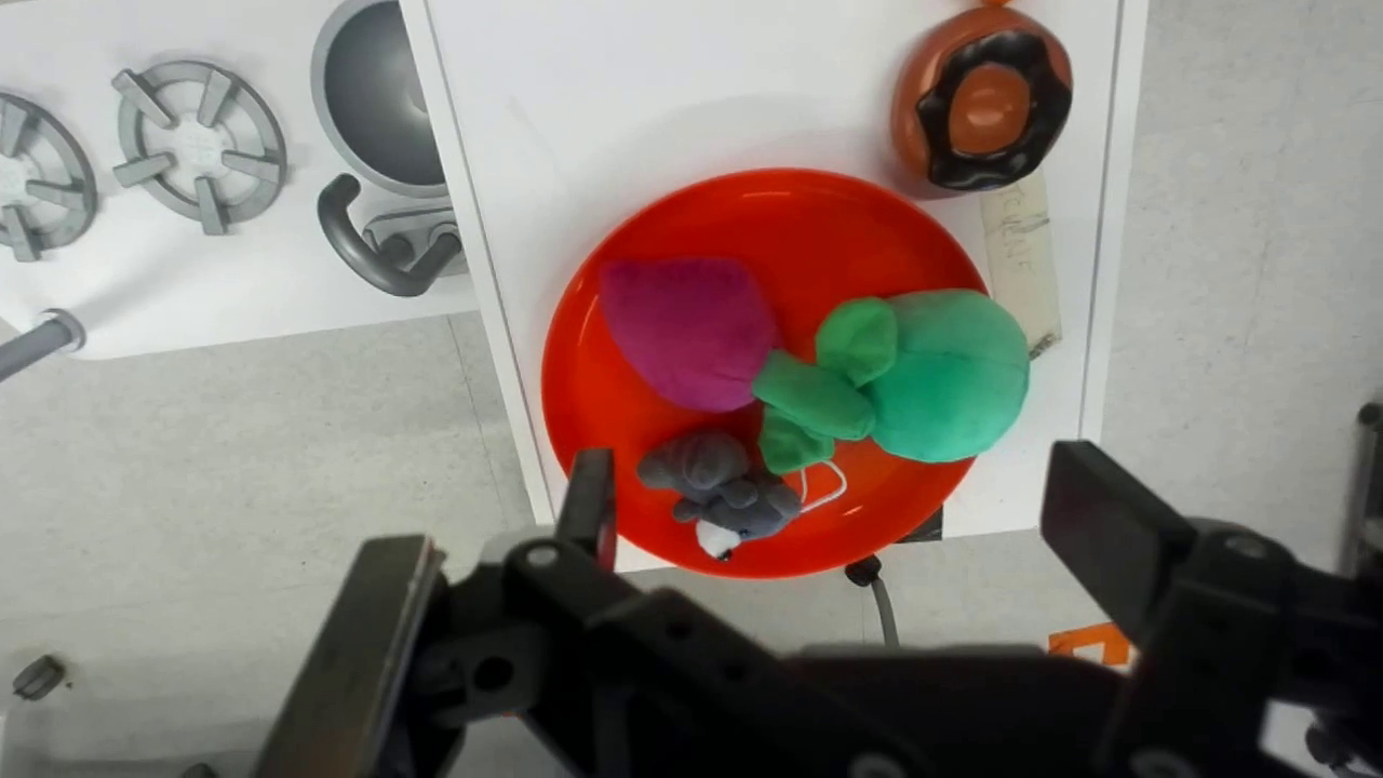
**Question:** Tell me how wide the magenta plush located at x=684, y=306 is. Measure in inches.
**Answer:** Around 2.4 in, I'd say.

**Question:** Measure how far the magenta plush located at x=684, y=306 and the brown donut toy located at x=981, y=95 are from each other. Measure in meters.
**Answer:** Around 0.124 m, point to point.

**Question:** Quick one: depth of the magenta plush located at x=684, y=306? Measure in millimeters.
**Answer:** Approximately 285 mm.

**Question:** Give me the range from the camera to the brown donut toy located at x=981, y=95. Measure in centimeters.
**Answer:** It's about 26.8 cm away.

